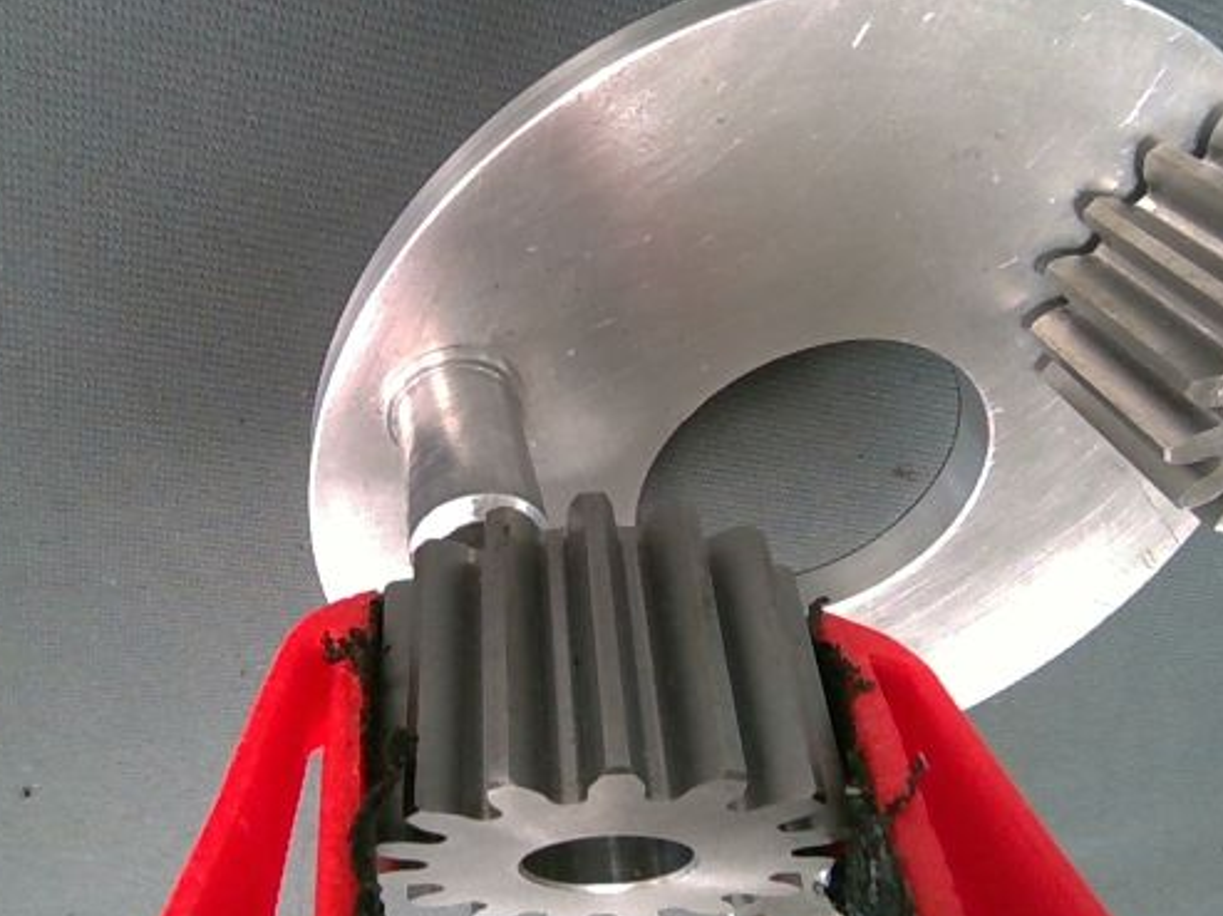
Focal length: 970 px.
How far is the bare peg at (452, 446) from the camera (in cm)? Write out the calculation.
True size ≈ 1.4 cm
Endpoints: (402, 457), (521, 432)
Size in the image = √((521 - 402)² + (457 - 432)²) = 122 px
Distance = focal length · true size / size in the image = 970 · 1.4 / 122 = 11.1 cm
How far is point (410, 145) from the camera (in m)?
0.109
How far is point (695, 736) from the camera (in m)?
0.074
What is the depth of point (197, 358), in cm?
11.9
